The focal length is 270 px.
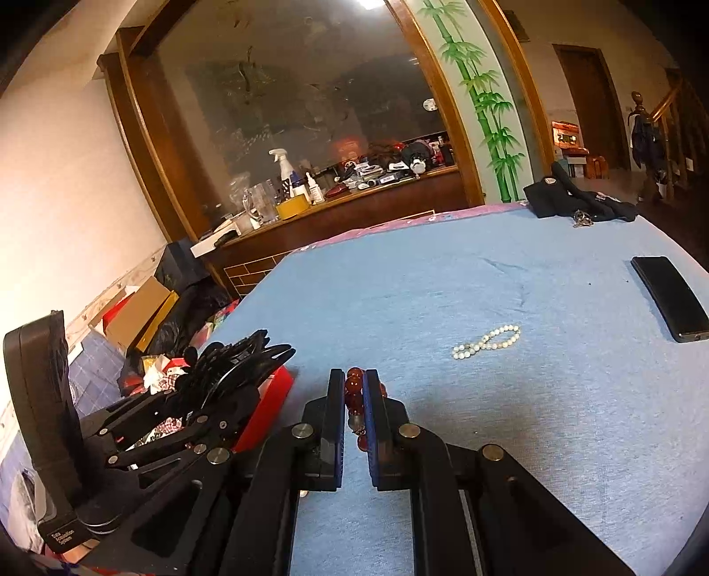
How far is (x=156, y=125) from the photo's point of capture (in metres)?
0.890

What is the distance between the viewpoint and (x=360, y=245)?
1.947ft

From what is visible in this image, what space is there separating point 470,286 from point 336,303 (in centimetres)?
20.0

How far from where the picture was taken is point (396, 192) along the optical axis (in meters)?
0.712

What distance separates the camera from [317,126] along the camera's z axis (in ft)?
2.661

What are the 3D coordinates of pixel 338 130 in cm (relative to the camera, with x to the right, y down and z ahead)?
(-3.9, -60.5, 80.0)

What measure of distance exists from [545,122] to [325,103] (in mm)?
704

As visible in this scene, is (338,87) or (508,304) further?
(338,87)

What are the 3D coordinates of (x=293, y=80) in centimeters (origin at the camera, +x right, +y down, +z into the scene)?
(-20.2, -80.5, 70.9)

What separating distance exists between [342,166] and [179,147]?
936mm

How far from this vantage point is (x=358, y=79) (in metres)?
0.659

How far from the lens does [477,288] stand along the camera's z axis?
318 millimetres

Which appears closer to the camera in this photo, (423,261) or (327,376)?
(327,376)

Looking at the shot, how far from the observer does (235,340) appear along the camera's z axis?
44.8 cm

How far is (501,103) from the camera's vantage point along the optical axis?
560 millimetres

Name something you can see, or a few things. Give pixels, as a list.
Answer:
- white pearl bracelet (485, 341)
- black phone (674, 297)
- red bead bracelet (353, 390)

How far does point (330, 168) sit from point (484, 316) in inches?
32.67

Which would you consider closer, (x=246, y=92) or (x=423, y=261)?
(x=423, y=261)
